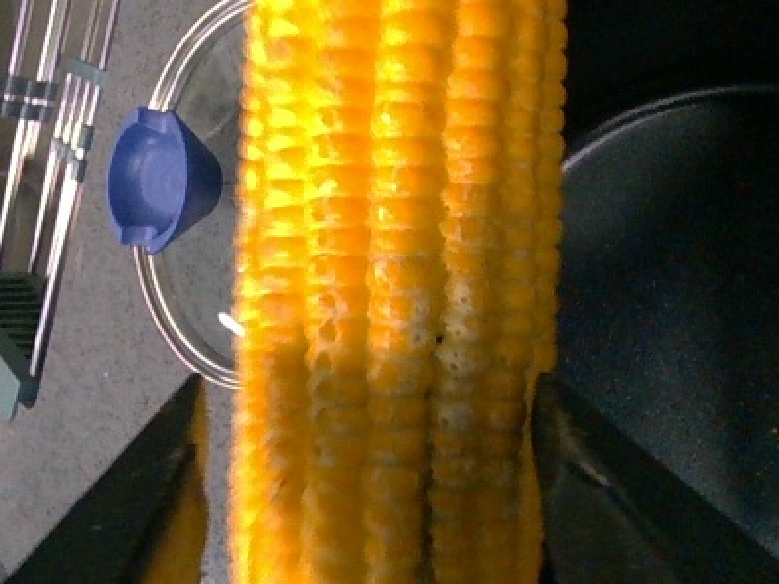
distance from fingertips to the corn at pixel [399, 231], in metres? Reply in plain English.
Roughly 0.022 m.

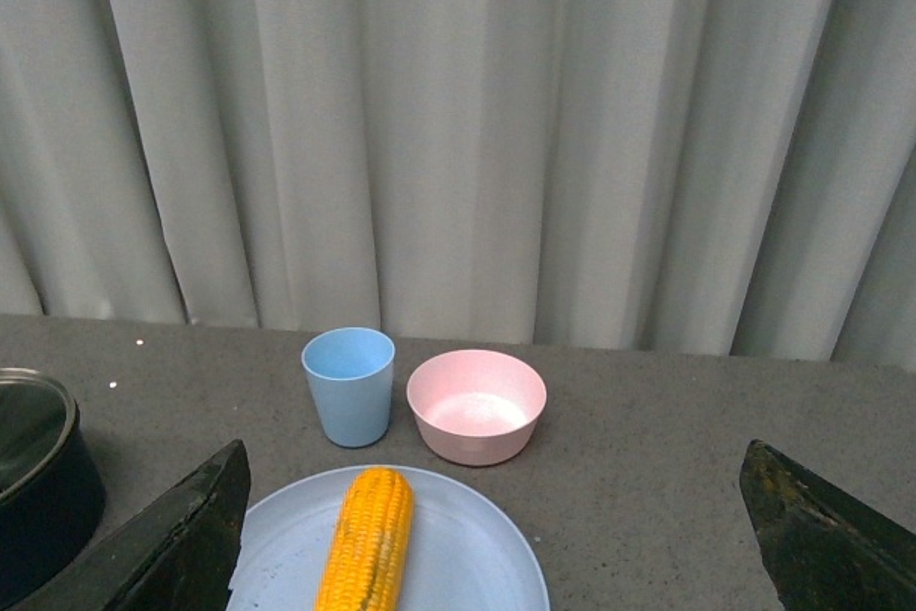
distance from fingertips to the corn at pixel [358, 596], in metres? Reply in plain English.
Roughly 0.281 m.

